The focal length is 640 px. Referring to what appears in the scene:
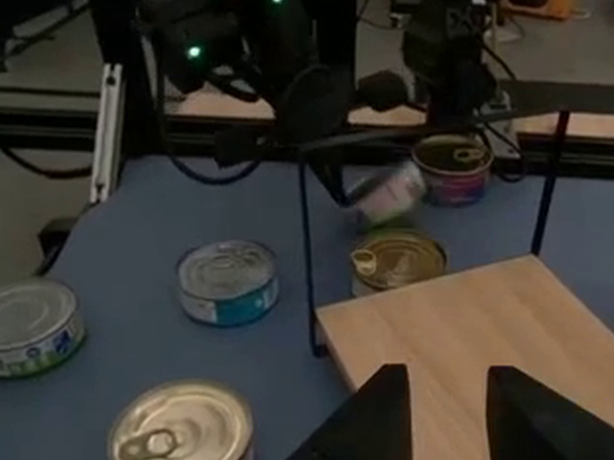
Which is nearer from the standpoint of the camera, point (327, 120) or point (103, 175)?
point (327, 120)

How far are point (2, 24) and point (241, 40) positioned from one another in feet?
11.60

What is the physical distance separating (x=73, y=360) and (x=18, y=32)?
12.453 feet

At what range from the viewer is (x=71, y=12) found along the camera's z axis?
157.26 inches

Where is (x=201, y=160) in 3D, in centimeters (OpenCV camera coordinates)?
(-11.7, -7.8, 76.3)

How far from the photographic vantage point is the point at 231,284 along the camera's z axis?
53.3 centimetres

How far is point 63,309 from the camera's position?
0.52 metres

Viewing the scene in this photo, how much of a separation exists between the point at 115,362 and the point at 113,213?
0.21 metres

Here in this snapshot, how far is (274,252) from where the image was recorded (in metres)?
0.62

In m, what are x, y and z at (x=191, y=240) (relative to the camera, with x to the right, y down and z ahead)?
(-0.108, 0.011, 0.636)

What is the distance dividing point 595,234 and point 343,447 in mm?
613

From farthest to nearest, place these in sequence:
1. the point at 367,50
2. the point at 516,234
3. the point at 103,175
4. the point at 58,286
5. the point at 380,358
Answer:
the point at 367,50 → the point at 103,175 → the point at 516,234 → the point at 58,286 → the point at 380,358

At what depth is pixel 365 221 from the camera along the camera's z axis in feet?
2.07

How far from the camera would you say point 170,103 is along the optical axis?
0.88 metres

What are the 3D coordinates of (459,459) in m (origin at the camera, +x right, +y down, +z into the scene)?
(0.090, 0.135, 0.361)

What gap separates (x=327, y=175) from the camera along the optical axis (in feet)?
2.06

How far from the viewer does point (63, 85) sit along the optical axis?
3.23m

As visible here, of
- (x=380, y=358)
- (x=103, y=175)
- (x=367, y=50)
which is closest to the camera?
(x=380, y=358)

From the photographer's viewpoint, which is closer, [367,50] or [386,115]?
[386,115]

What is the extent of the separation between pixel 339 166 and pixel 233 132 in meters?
0.10

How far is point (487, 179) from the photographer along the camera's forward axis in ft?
2.23

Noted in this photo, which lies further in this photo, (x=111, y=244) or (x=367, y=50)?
(x=367, y=50)

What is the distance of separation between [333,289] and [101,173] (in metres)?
0.30
